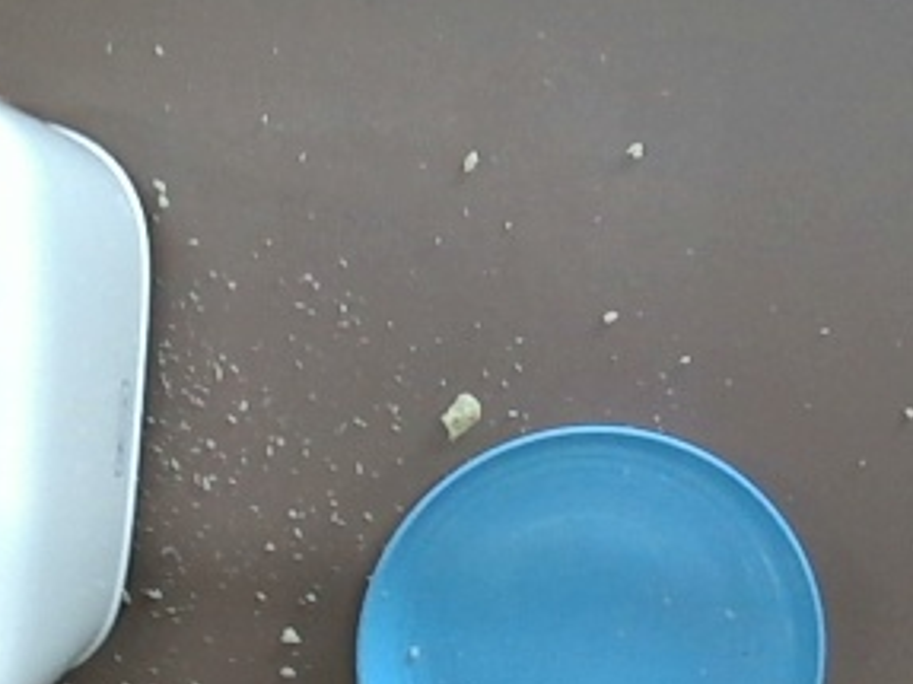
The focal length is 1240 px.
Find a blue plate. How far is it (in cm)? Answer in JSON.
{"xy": [596, 653], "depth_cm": 53.7}
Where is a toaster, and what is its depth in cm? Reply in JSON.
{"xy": [42, 370], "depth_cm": 37.7}
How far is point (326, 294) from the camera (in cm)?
51.8
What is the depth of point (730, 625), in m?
0.534
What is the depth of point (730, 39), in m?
0.502
